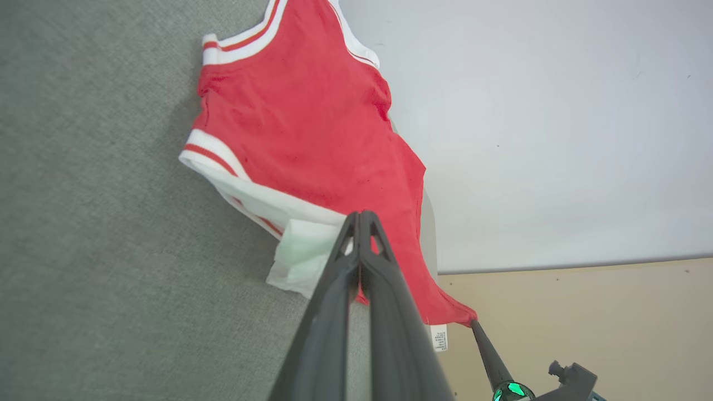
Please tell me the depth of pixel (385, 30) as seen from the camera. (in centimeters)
54.0
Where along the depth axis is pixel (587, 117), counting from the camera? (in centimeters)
62.0
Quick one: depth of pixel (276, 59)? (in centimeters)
22.7
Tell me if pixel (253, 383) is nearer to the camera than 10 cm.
no
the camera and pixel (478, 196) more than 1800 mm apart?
no
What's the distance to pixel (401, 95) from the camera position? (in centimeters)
64.9
